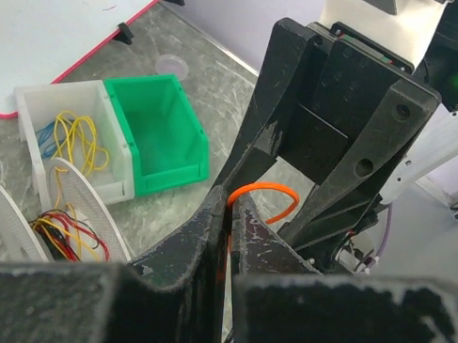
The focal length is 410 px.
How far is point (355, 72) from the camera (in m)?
0.208
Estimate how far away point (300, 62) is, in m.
0.210
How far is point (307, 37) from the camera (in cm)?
20.6
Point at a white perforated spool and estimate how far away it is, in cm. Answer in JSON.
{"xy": [79, 194], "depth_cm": 40.7}
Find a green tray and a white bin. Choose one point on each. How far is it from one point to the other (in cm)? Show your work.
Green tray: pixel (163, 129), depth ≈ 70.3 cm
White bin: pixel (79, 96), depth ≈ 60.6 cm
Offset across the image ≈ 11.5 cm
Depth offset = 70.3 - 60.6 = 9.7 cm
Straight-line distance = √(offset across the image² + depth offset²) = √(11.5² + 9.7²) = 15.0 cm
